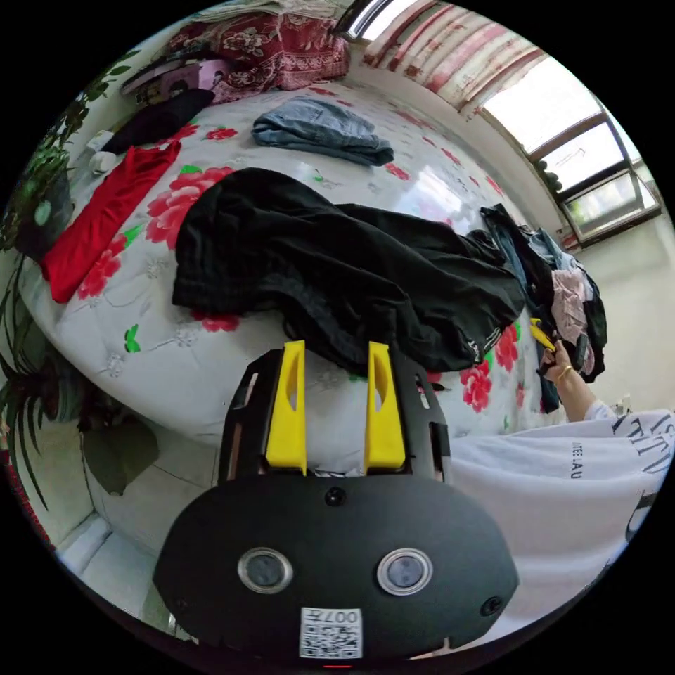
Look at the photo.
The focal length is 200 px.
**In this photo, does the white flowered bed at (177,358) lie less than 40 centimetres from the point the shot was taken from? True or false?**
True

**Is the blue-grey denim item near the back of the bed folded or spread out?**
Folded

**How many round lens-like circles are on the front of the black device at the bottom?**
Two circles

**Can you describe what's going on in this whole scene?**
A black gripper with yellow fingers points at a bed with a white cover printed with red flowers, where black, red and denim clothes are laid out. On the right, a person in a white top with lettering reaches toward a pile of clothes, holding something yellow. There are green plants on the left and windows along the far wall and right side.

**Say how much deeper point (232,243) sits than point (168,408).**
~3.4 centimetres

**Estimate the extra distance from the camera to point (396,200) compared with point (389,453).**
~28.1 centimetres

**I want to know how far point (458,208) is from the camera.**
~45.0 centimetres

